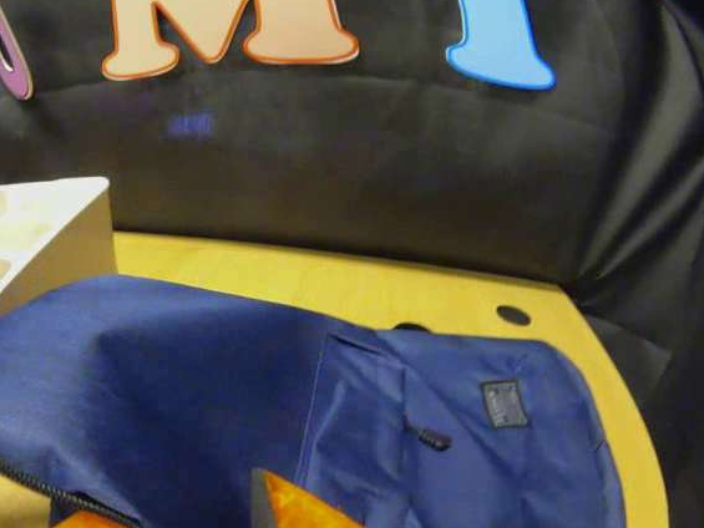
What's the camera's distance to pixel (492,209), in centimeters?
57.9 centimeters
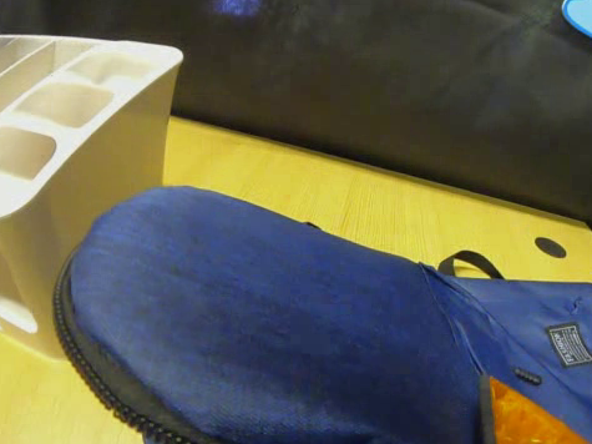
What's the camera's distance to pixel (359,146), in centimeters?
59.0 centimeters
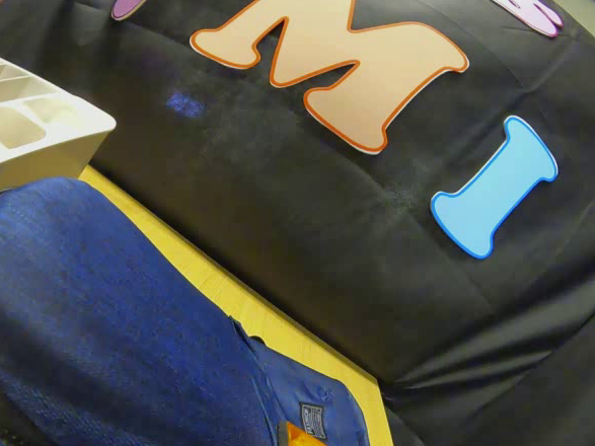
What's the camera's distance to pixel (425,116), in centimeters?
46.0 centimeters
